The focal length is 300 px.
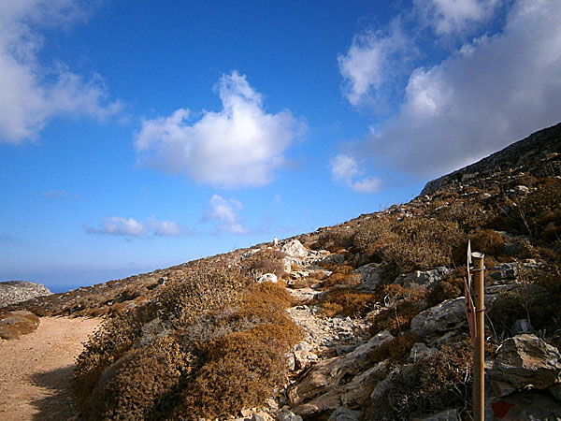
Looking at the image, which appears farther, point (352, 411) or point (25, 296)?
point (25, 296)

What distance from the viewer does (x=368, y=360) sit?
19.4 feet

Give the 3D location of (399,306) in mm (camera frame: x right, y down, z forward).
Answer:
(3204, 2576, 7941)

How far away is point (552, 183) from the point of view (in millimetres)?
14797

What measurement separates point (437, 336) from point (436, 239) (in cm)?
685

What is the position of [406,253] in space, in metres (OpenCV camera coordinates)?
(4.61, 1.56, 10.84)

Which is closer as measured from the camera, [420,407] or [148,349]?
[420,407]

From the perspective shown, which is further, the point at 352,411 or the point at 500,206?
the point at 500,206

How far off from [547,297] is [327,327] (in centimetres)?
514

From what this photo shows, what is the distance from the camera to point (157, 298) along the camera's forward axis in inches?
404

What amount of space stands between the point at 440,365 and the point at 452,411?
70 centimetres

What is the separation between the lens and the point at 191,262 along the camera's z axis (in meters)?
39.1

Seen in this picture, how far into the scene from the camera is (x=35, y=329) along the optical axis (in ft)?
64.8

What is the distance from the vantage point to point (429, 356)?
457 centimetres

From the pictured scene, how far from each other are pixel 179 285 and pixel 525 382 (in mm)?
9215

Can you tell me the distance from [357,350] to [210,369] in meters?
3.16

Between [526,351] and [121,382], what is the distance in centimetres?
717

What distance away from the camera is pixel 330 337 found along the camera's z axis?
8.09 meters

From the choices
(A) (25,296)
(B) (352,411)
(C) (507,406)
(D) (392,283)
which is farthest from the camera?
(A) (25,296)

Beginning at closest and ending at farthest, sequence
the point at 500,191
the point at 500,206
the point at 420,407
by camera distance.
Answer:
the point at 420,407 → the point at 500,206 → the point at 500,191

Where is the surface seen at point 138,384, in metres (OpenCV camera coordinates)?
(-2.95, 3.62, 6.16)

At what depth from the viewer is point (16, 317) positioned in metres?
20.8

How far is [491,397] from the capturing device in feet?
11.5
